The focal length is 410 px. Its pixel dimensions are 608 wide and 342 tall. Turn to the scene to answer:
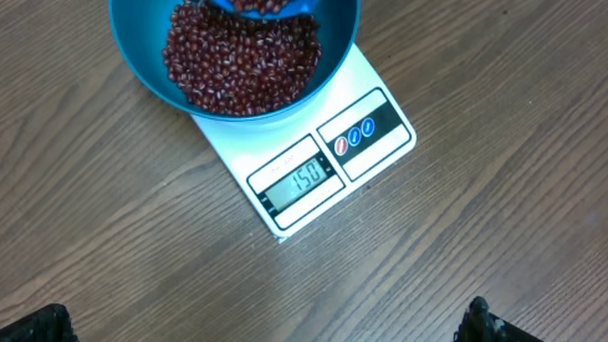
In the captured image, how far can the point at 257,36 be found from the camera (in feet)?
1.032

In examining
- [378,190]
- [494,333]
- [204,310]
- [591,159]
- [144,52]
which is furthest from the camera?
[591,159]

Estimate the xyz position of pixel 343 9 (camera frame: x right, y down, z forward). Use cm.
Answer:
(2.8, -11.8, 30.1)

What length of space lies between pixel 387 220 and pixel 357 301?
0.076 metres

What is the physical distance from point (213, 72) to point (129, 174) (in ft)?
0.401

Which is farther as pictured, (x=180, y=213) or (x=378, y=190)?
(x=378, y=190)

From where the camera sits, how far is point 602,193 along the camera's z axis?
1.299 feet

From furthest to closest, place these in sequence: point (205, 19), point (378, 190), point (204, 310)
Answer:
1. point (378, 190)
2. point (204, 310)
3. point (205, 19)

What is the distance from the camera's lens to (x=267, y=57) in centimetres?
30.8

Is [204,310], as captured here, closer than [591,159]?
Yes

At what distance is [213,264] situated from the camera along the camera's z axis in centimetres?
34.6

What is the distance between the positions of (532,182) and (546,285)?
9.5 cm

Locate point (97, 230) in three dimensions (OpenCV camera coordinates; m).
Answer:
(-0.181, 0.052, 0.338)

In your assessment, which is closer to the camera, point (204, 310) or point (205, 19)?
point (205, 19)

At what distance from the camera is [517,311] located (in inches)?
14.67

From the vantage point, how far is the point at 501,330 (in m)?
0.085

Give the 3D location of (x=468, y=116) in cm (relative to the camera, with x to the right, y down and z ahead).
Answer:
(15.2, -5.1, 39.0)

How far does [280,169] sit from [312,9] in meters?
0.131

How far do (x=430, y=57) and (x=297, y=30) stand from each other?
0.467ft

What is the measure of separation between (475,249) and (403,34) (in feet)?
0.689

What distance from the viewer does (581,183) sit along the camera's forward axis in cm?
39.5

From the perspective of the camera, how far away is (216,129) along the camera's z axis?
0.338m

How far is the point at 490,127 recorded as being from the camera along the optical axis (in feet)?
1.284
